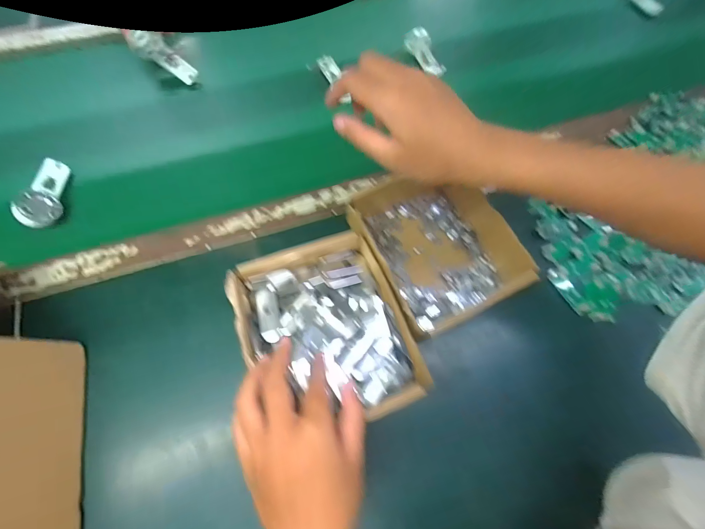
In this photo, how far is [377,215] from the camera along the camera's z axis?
0.406 metres

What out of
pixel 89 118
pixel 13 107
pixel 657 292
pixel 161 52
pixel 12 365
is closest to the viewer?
pixel 12 365

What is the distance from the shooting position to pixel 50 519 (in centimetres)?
27.8

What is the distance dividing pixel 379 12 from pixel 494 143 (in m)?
0.689

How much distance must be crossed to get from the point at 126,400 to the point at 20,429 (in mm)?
73

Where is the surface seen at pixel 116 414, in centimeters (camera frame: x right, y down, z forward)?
(-22.4, 14.2, 31.3)

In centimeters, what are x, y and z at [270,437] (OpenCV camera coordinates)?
(-5.8, 12.3, 23.5)

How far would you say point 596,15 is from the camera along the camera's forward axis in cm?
63.8

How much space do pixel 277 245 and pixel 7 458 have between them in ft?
0.928

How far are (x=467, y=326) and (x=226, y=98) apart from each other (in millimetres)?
809

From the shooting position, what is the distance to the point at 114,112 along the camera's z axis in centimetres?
74.1

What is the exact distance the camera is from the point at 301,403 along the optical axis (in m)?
0.252

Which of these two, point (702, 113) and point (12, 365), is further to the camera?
point (702, 113)

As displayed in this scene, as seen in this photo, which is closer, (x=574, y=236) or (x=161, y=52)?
(x=574, y=236)

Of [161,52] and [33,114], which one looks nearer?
[161,52]

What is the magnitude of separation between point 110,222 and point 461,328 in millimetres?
896

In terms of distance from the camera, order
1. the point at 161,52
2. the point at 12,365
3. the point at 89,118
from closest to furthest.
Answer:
the point at 12,365 → the point at 161,52 → the point at 89,118

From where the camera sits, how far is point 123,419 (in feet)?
1.026

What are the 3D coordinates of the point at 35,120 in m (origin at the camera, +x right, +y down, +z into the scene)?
(-0.645, -0.294, 0.674)

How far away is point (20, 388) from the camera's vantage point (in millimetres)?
279

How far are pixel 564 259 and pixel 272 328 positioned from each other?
1.132 ft

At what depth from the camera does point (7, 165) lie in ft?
2.199

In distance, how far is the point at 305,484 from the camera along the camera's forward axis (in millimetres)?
223
